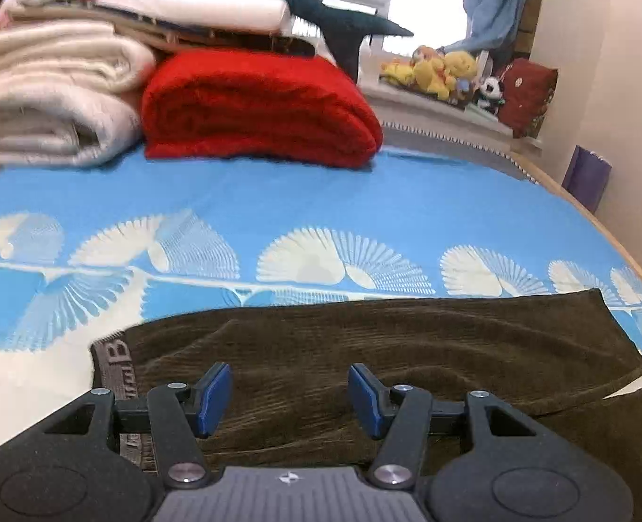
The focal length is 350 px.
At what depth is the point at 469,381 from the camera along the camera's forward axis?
0.367 meters

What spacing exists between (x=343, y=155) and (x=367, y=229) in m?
0.270

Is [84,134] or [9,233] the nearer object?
[9,233]

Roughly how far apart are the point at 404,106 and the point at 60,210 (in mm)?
1194

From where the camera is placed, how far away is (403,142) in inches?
43.34

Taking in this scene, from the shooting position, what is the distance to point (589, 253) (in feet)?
2.549

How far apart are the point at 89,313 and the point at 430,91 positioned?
1.476 metres

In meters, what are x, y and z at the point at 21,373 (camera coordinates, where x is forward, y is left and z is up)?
(0.267, 0.335, -0.120)

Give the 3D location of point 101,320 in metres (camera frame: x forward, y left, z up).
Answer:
(0.360, 0.268, -0.069)

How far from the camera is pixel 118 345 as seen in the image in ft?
1.003

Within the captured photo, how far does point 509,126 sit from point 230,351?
151.3cm

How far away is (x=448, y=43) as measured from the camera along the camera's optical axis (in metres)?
1.552

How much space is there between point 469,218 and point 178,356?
27.65 inches

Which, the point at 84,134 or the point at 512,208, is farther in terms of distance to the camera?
the point at 512,208

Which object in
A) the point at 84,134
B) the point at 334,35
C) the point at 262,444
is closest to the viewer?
the point at 262,444

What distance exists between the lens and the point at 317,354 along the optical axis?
35.3 cm

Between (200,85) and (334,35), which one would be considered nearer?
(200,85)

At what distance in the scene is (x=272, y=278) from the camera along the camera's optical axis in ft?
1.587

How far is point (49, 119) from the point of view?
22.88 inches

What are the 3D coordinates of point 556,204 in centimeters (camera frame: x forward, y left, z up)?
(99.8, -81.8, 21.2)

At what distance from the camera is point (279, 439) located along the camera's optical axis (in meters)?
0.278

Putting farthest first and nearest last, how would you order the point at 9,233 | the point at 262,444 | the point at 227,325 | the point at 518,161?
the point at 518,161 → the point at 9,233 → the point at 227,325 → the point at 262,444

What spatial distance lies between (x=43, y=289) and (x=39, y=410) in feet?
0.653
